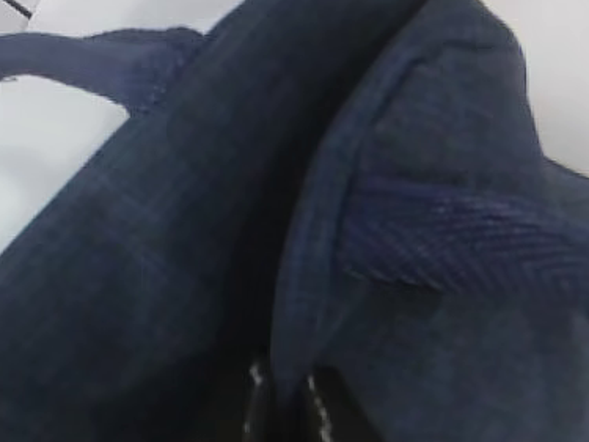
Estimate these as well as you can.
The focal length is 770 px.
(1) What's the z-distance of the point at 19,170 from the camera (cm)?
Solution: 39.3 centimetres
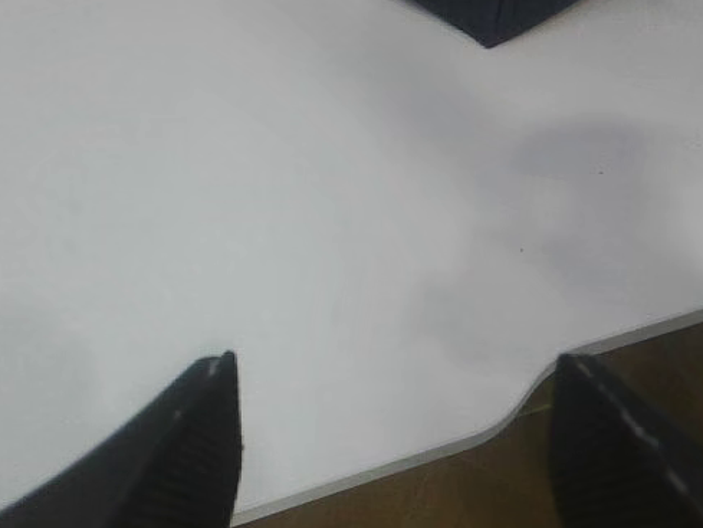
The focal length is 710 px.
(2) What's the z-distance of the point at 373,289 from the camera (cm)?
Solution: 36.8 centimetres
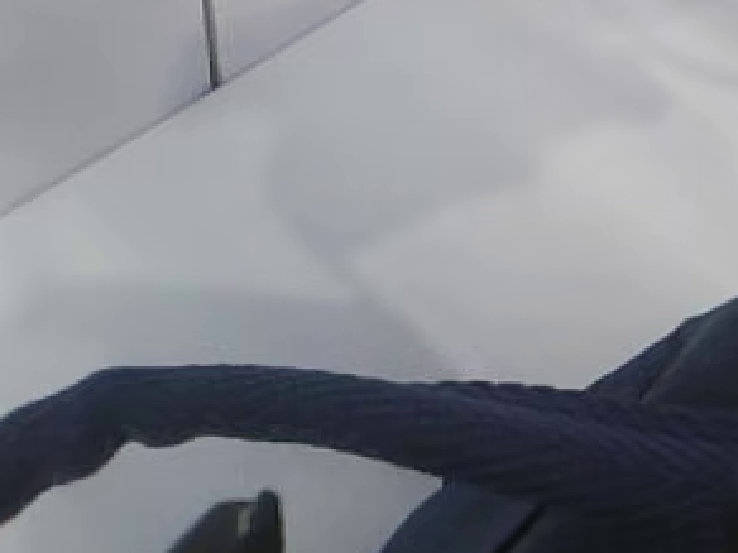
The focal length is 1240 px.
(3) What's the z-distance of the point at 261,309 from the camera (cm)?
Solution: 36.8 centimetres
